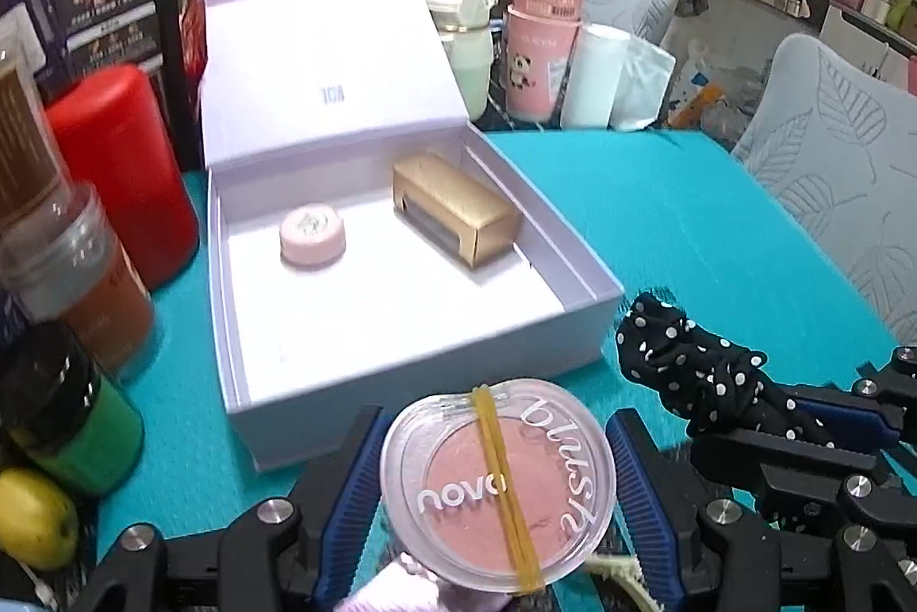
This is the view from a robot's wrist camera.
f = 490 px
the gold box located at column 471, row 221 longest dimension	11.0 centimetres
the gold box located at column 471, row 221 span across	5.5 centimetres
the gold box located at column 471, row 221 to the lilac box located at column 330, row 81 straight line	18.0 centimetres
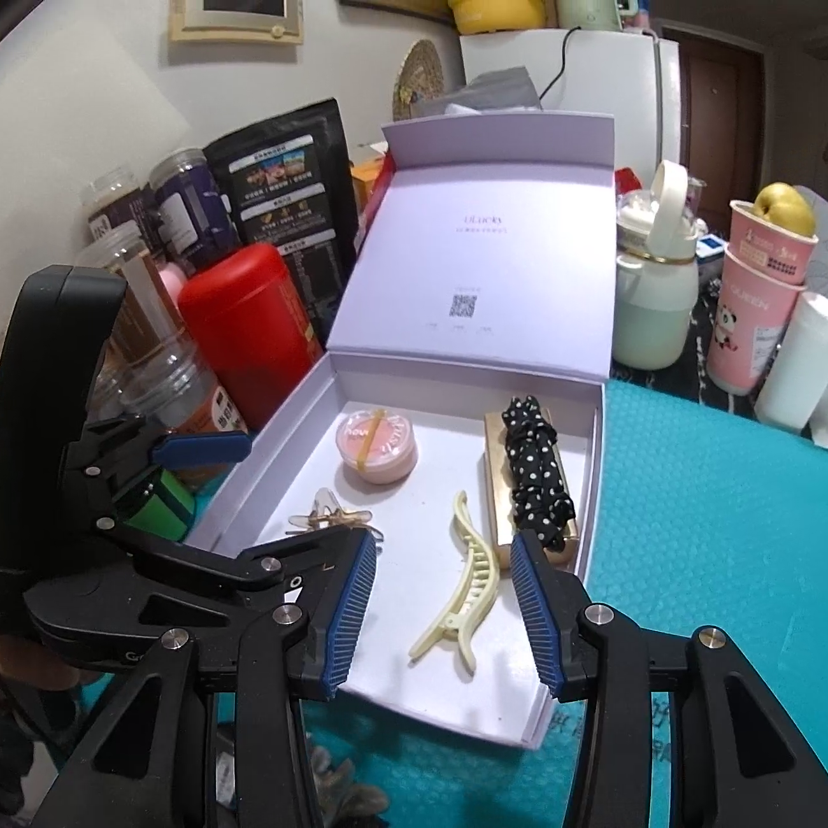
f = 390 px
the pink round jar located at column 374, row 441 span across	5.2 centimetres
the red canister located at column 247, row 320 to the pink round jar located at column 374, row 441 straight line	14.0 centimetres
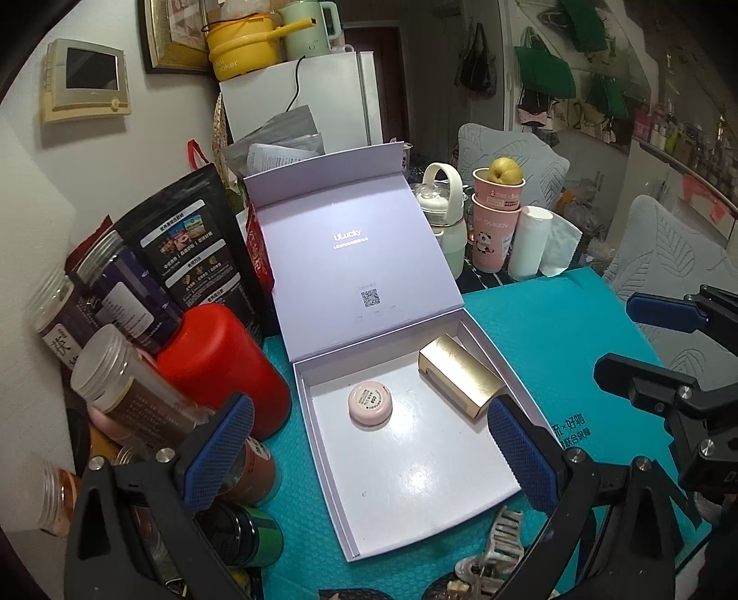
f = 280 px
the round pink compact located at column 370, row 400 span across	4.8 centimetres
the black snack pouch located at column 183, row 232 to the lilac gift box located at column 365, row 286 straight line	22.4 centimetres
